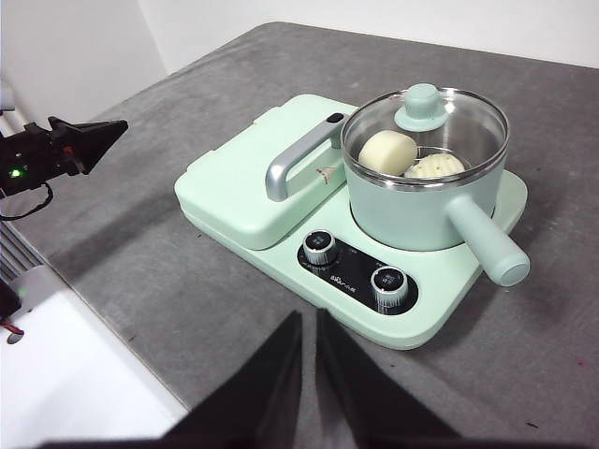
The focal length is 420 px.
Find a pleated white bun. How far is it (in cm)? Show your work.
Location: (437, 166)
Edge pixels: (413, 166), (463, 166)
Size in pixels = 463 − 413 = 50 px
Physical size ≈ 4.7 cm
Depth = focal length × physical size / size in pixels = 420 × 4.7 / 50 = 39.5 cm
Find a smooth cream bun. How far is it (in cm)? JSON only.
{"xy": [386, 152], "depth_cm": 43.4}
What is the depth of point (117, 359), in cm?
45.6
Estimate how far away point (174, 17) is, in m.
1.393
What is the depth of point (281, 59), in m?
0.931
